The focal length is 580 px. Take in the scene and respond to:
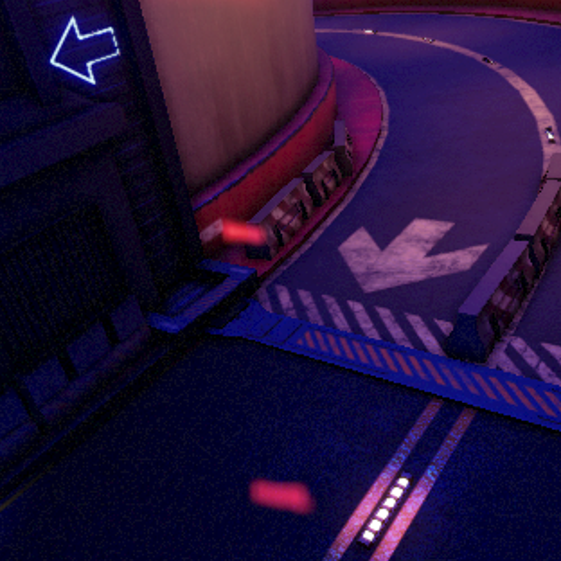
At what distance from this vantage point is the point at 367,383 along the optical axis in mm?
8996

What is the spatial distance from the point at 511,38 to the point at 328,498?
1085 inches

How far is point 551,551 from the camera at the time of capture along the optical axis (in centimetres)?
612

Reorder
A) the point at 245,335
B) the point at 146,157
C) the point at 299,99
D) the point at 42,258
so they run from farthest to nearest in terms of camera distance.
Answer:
1. the point at 299,99
2. the point at 146,157
3. the point at 245,335
4. the point at 42,258

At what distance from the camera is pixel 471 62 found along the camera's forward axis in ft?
85.8

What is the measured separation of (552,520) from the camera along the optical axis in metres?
6.45

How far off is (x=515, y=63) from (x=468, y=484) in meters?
21.9

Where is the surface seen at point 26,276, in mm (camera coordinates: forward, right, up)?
(8436, -3778, 26)

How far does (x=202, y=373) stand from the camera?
9890 mm

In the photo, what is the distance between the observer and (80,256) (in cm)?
921

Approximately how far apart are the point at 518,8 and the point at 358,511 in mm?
34956

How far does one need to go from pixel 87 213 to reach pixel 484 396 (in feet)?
21.9

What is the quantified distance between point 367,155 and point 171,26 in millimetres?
7406

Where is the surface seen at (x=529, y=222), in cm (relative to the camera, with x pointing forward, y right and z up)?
(1094, 455, 99)

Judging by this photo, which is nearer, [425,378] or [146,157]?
[425,378]

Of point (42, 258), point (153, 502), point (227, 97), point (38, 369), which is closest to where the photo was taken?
point (153, 502)

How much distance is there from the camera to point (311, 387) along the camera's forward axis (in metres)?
9.12

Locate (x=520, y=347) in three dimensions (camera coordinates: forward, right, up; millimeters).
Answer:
(9212, 3790, -1123)

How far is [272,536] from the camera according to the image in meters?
6.77

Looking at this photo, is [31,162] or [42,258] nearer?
[31,162]

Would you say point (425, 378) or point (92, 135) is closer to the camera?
point (425, 378)

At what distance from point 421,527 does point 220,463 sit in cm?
290

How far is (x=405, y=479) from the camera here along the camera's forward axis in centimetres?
719
